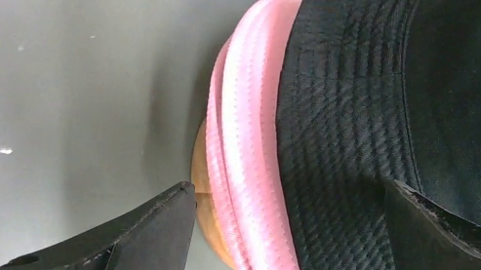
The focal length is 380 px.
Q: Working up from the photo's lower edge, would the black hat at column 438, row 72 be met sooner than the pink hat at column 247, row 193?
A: No
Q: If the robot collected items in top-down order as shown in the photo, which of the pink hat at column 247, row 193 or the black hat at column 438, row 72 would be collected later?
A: The pink hat
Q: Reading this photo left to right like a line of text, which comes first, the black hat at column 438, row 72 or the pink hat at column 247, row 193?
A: The pink hat
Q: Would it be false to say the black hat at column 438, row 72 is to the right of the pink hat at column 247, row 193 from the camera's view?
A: No
